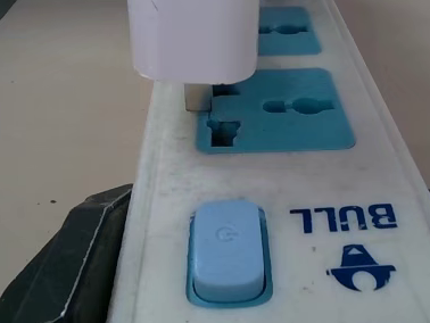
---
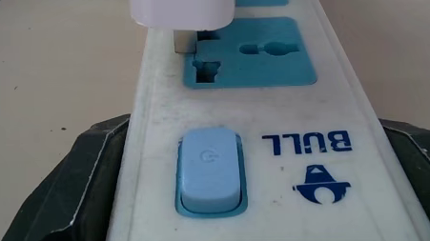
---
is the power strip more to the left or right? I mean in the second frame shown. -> Right
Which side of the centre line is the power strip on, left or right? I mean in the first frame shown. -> Right
